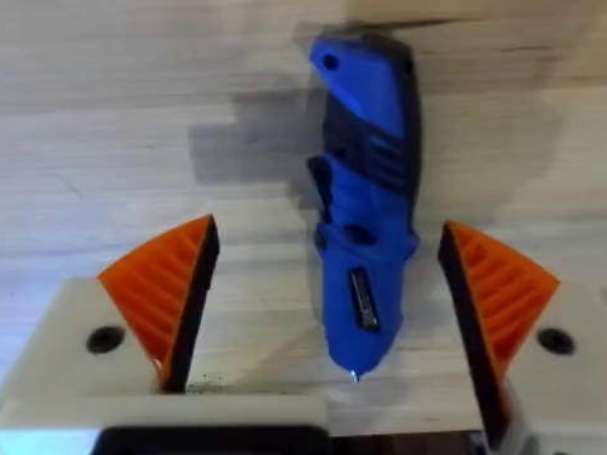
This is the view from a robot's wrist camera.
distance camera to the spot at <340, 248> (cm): 23.8
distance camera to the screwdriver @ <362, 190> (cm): 21.8
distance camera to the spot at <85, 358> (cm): 13.5
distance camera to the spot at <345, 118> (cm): 20.6
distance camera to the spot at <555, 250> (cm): 28.7
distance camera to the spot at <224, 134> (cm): 24.2
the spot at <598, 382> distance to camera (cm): 9.2
